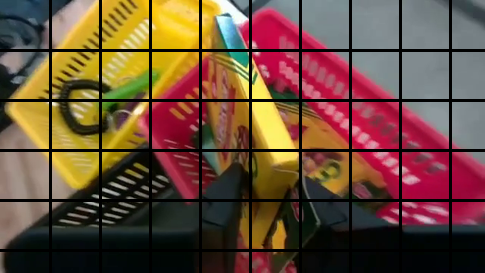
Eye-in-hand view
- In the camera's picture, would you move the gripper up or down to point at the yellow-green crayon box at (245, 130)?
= up
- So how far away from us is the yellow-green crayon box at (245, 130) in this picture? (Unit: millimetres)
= 91
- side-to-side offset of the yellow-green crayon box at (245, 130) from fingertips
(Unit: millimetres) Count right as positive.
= -9
